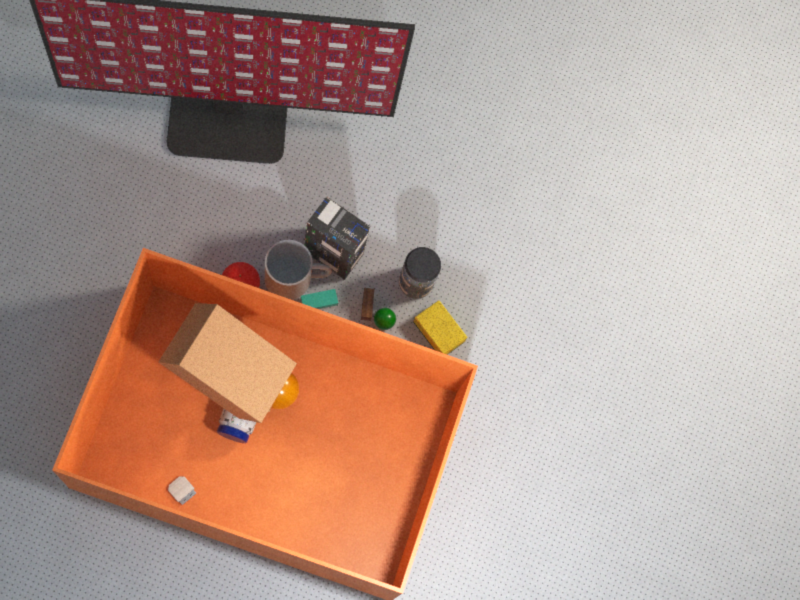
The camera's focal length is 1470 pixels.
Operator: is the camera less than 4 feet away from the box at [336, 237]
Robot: no
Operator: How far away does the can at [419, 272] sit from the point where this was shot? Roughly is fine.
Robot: Maybe 9 feet.
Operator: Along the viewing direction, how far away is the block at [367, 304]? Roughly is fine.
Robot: It's 9 feet away.
